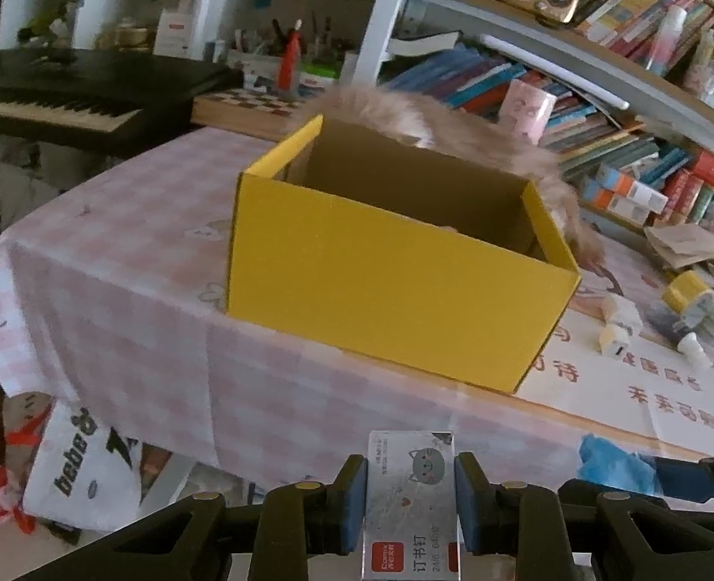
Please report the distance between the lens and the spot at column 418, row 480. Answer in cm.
12.2cm
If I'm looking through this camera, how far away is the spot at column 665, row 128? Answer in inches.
31.5in
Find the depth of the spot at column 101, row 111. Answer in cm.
68.2cm
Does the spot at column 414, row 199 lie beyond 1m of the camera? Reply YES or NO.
NO
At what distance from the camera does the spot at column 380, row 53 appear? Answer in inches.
30.0in
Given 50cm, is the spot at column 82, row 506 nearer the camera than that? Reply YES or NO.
NO
